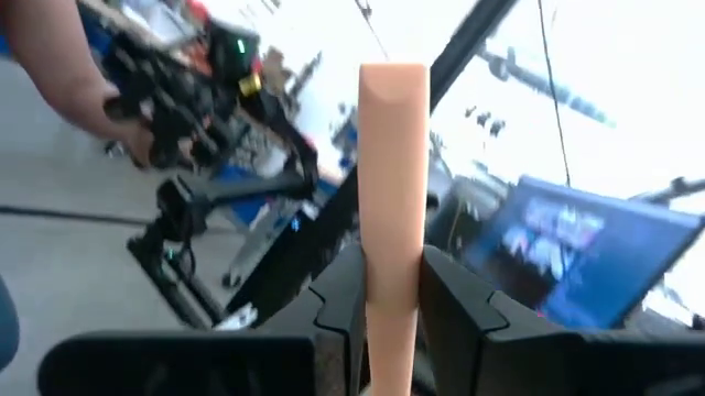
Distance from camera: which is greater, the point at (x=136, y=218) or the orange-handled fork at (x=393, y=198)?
The point at (x=136, y=218)
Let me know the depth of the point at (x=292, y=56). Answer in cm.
342.6 cm
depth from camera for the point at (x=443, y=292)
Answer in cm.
8.2 cm
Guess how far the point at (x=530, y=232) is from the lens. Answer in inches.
43.6 in
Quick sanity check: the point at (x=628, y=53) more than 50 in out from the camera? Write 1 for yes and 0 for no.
1
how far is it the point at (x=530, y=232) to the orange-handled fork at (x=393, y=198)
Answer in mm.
1152 mm
